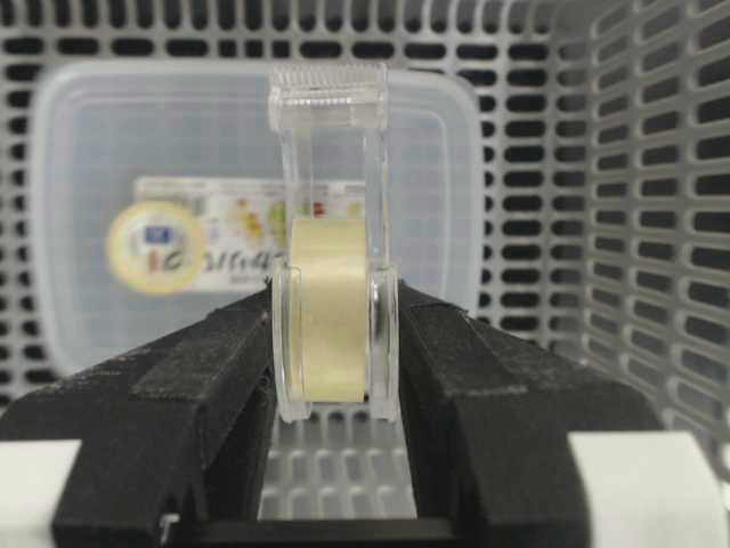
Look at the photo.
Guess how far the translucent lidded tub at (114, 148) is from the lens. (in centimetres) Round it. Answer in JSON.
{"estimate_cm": 33}

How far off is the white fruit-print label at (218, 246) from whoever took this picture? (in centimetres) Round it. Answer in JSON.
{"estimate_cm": 34}

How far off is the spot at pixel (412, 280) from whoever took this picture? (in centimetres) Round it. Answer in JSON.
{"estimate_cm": 35}

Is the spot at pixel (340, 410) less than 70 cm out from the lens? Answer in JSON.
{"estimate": true}

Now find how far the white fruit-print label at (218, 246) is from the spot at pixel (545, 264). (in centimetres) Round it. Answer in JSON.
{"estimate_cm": 20}

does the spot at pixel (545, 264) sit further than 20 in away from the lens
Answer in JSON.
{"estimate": false}

